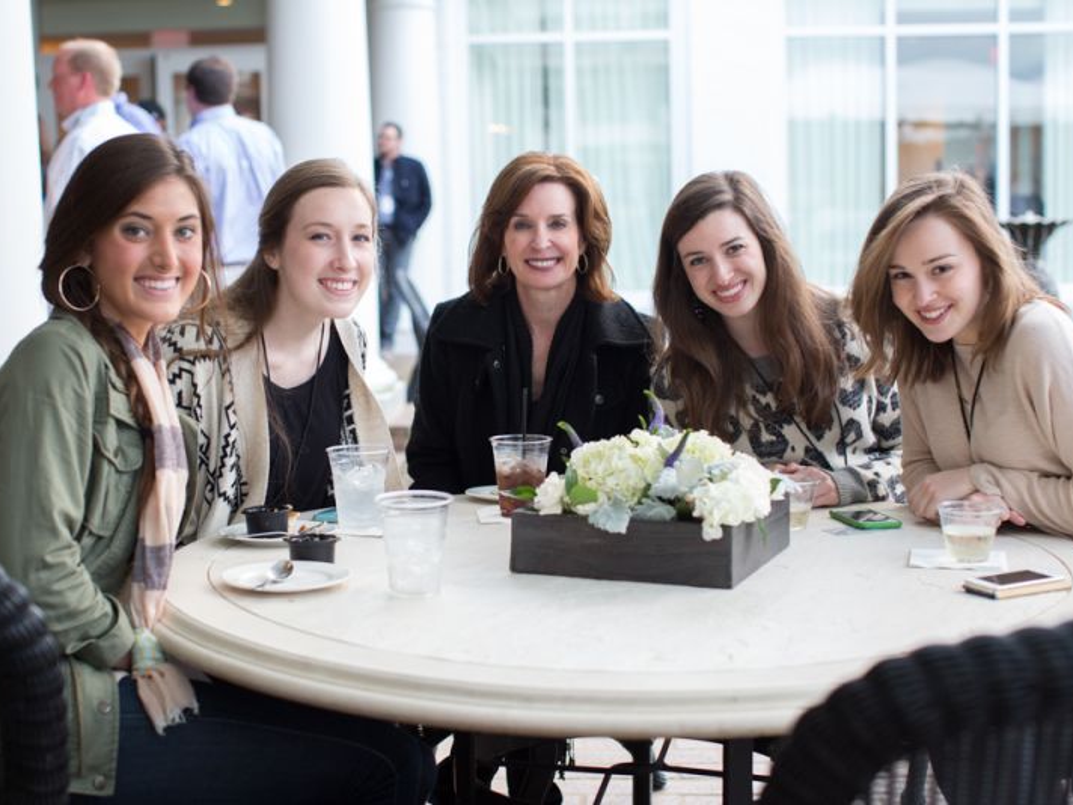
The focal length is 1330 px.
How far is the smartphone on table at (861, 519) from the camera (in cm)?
241.2
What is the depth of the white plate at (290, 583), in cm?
201.8
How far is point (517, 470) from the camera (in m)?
2.492
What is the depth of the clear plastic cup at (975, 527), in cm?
205.3
